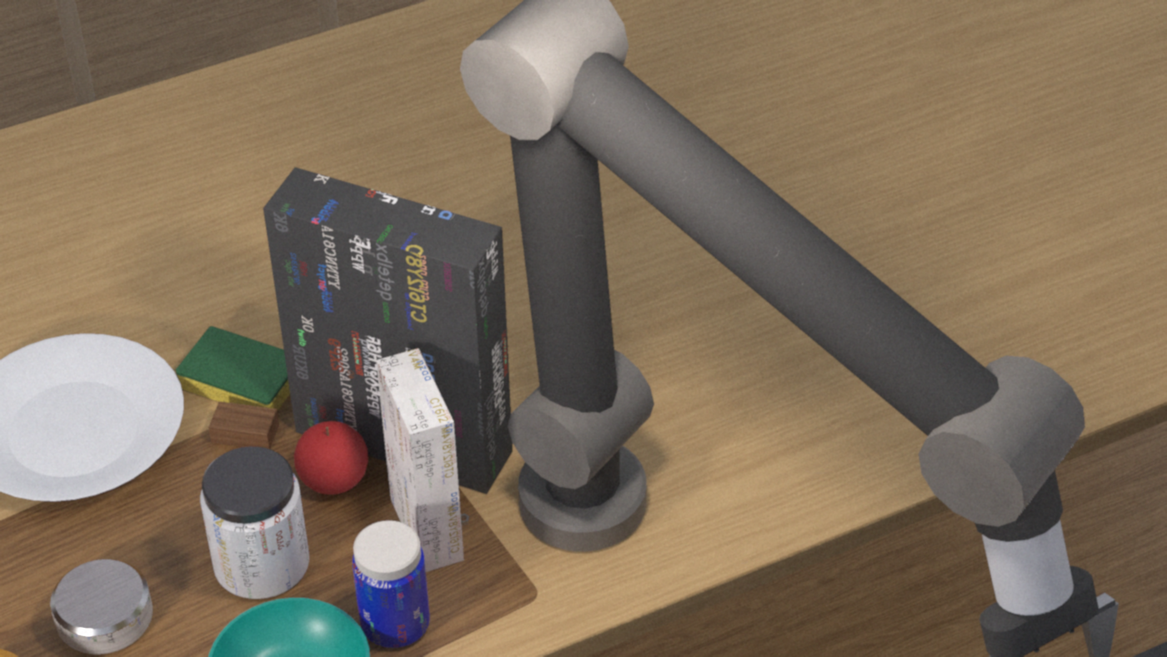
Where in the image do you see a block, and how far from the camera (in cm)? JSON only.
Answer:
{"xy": [243, 425], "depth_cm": 216.1}

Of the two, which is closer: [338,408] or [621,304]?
[338,408]

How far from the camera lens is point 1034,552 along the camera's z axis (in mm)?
1758

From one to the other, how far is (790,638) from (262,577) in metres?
0.943

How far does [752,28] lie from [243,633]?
0.994 metres

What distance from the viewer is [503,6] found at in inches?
104.19

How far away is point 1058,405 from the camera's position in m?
1.724

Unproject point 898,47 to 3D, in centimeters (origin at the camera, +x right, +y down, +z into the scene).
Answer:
(35.4, -31.6, 258.6)

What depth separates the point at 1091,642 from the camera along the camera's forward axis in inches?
72.76

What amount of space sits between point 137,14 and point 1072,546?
1.715 metres

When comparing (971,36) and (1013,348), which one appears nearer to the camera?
(1013,348)

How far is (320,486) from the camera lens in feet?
6.890

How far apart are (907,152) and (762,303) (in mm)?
284

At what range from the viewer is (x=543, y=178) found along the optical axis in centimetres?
180.8

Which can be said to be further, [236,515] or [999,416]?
[236,515]

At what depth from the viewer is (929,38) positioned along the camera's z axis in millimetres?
2597

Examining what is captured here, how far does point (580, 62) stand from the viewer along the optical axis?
1733mm

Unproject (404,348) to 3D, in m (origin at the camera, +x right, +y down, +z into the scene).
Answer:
(-0.158, 0.017, 2.031)

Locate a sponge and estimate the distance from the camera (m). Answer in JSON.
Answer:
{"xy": [235, 370], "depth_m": 2.208}
